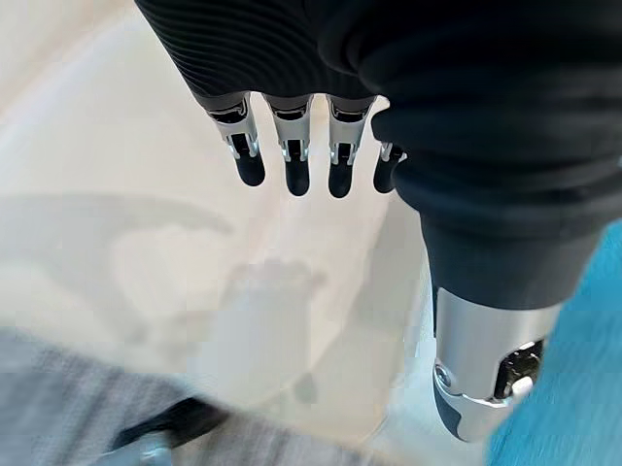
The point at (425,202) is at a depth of 6.1 cm.
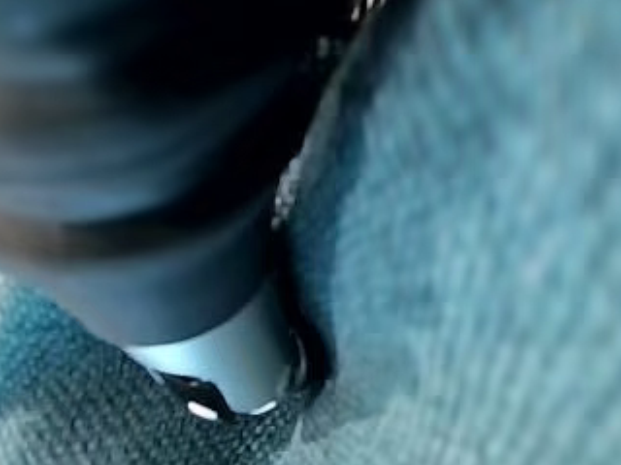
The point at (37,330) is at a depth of 10.2 cm.
